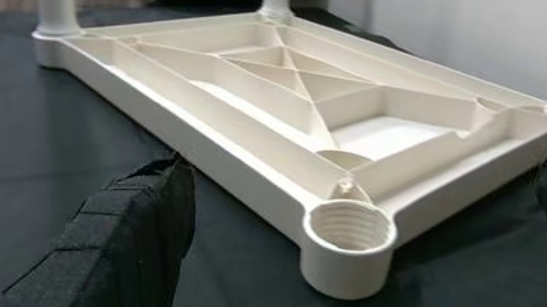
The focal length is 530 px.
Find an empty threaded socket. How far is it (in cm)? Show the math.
Pixel: (348, 234)
Endpoints: (343, 296), (353, 201)
Apparent span = √((353 - 343)² + (296 - 201)²) = 96 px
True span ≈ 5.7 cm
Depth = focal length × true span / apparent span = 530 × 5.7 / 96 = 31.5 cm
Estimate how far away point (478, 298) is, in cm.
30.7
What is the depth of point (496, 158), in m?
0.420
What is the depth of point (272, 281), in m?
0.301
